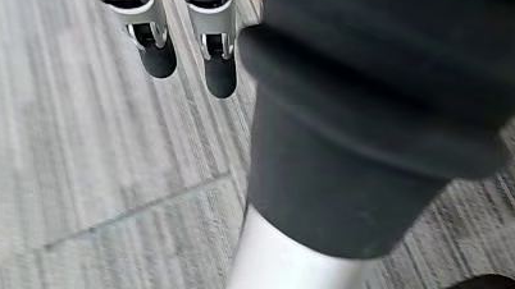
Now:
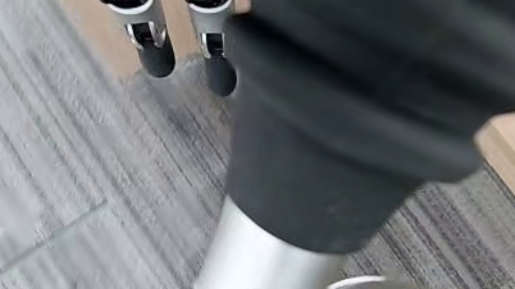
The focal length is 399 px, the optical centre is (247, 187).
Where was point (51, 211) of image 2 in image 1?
[177, 171]
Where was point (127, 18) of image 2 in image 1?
on the gripper
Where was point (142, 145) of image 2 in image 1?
hidden
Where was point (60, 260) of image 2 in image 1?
[173, 220]
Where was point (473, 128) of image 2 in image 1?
on the gripper
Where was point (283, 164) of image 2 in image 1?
on the gripper
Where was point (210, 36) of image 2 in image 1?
on the gripper
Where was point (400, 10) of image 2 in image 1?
on the gripper
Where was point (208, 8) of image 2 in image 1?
on the gripper
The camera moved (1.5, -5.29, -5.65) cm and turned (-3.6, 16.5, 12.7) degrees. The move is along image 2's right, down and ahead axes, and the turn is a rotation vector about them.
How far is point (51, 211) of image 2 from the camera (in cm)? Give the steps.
Same point in image 1: (177, 171)
Lens distortion: small
With the camera's turn undone = (177, 171) rotated by (3.6, -16.5, -12.7) degrees = (44, 174)
Parallax in y = 174 - 211 = -37 px
Pixels from centre = 174 - 187 = -13 px
Depth = (focal length * move down - pixels from centre * move ahead) / parallax = (399 * (-5.29) - (-13) * (-5.65)) / (-37) = (-2110.71 - 73.45) / (-37) = -2184.16 / (-37) = 59.0 cm
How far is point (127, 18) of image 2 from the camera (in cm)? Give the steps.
Same point in image 1: it moves with the camera, so can't triangulate
Estimated depth ≈ 15.7 cm
